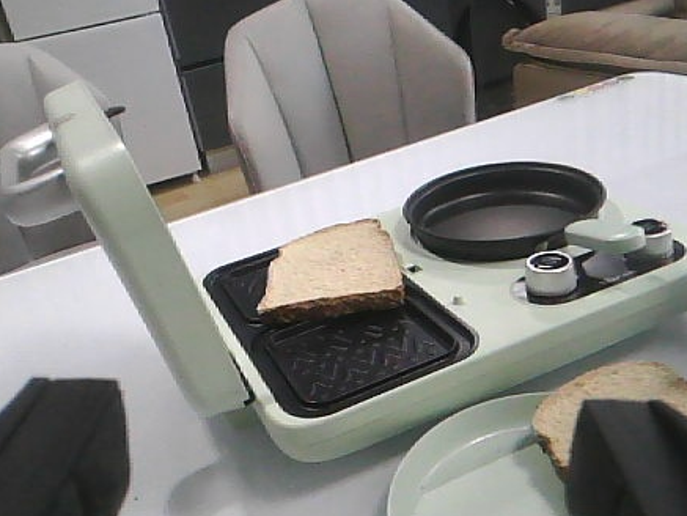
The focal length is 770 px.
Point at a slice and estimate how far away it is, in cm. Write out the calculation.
Position in the image: (335, 271)
Opposite edges: (268, 280), (396, 260)
Span in the image = √((396 − 268)² + (280 − 260)²) = 130 px
Real span ≈ 10.1 cm
Depth = focal length × real span ÷ span in the image = 770 × 10.1 ÷ 130 = 59.8 cm
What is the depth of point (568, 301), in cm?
52.1
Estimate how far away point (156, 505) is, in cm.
49.7
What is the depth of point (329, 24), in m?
1.48
